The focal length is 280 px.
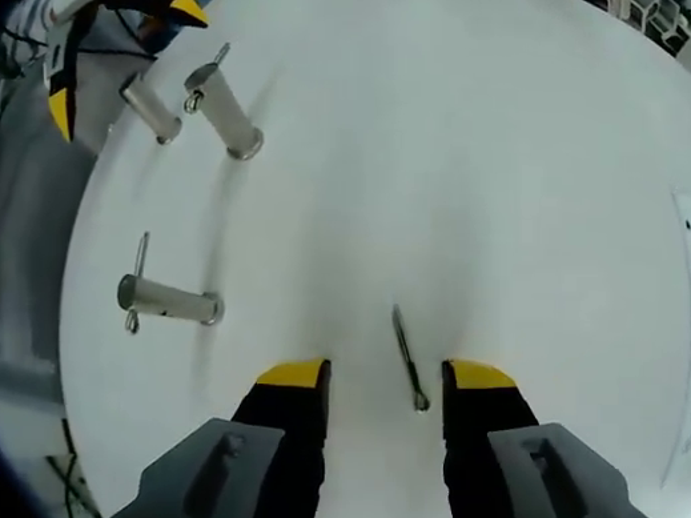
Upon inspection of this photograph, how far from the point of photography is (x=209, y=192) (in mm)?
161

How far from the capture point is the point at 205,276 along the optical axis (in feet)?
0.482

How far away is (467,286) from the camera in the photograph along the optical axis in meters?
0.127

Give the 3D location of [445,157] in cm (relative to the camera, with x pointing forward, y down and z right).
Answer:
(14.6, -5.7, 5.6)

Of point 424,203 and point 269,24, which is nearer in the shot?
point 424,203

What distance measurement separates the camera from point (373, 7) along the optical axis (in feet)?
0.653

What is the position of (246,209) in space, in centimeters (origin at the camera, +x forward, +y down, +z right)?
(15.3, -2.7, -5.7)

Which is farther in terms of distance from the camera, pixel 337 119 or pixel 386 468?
pixel 337 119

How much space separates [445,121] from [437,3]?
19.3 centimetres

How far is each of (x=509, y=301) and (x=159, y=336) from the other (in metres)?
0.200

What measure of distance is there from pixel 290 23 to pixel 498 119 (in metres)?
0.222

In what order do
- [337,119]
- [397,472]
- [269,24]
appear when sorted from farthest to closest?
[269,24], [337,119], [397,472]

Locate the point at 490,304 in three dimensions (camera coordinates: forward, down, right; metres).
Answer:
(0.124, 0.023, 0.070)

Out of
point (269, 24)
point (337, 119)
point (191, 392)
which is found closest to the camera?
point (191, 392)

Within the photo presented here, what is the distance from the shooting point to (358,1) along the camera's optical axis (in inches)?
8.09

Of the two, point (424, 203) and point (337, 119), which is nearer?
point (424, 203)

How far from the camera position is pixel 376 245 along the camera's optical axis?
0.138m

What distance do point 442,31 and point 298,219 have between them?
211mm

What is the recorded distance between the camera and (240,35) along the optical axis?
0.697 feet

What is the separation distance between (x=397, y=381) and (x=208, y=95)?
0.164 m

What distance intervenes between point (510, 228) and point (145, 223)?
234 millimetres

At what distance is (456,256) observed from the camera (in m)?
0.132

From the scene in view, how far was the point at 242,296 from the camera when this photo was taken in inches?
5.56
